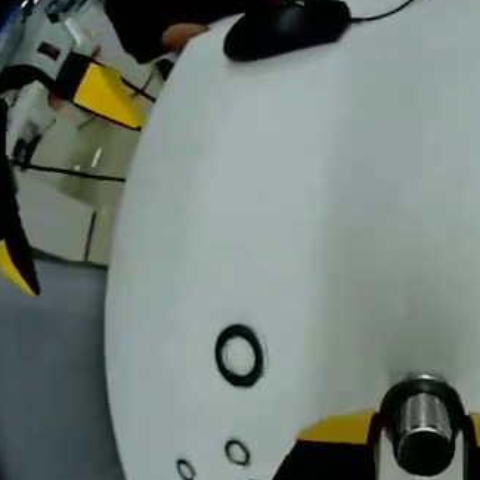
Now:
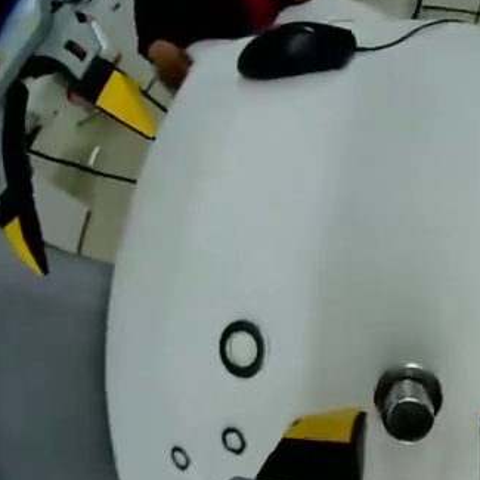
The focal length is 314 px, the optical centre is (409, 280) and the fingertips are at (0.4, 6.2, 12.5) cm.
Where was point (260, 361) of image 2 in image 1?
[259, 369]
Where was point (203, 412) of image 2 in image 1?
[205, 423]
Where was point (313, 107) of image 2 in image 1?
[306, 83]
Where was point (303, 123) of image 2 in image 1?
[295, 101]
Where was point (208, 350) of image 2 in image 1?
[205, 358]
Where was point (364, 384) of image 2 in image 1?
[371, 391]
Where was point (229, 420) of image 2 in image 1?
[231, 431]
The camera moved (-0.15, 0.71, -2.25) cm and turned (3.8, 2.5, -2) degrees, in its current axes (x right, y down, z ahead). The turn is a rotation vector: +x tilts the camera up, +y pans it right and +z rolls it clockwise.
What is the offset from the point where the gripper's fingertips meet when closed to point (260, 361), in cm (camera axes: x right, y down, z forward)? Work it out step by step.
In image 1: (259, 369)
Lens distortion: significant, but it mostly cancels in the depth
Corrected for the turn = (259, 369) rotated by (-3.8, -2.5, 2) degrees = (235, 388)
Disparity in y = 388 - 361 = 27 px
Pixels from centre = 388 - 280 = 108 px
Depth = (focal length * move down - pixels from centre * move ahead) / disparity = (314 * 0.71 - 108 * (-2.25)) / 27 = (222.94 - (-243)) / 27 = 465.94 / 27 = 17.3 cm
Right of the camera: about -9.2 cm
Down from the camera: about 5.0 cm
Offset = (right, down, depth) - fingertips = (-9.2, 5.0, 17.3) - (0.4, 6.2, 12.5) = (-9.6, -1.2, 4.8) cm
Between the fingers? no
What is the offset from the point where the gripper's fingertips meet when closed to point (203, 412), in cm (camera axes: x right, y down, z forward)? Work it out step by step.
In image 1: (205, 423)
Lens distortion: too large to triangulate
Depth by eye: about 16.0 cm
Right of the camera: about -13.6 cm
Down from the camera: about 8.7 cm
Offset = (right, down, depth) - fingertips = (-13.6, 8.7, 16.0) - (0.4, 6.2, 12.5) = (-14.0, 2.5, 3.5) cm
Between the fingers? no
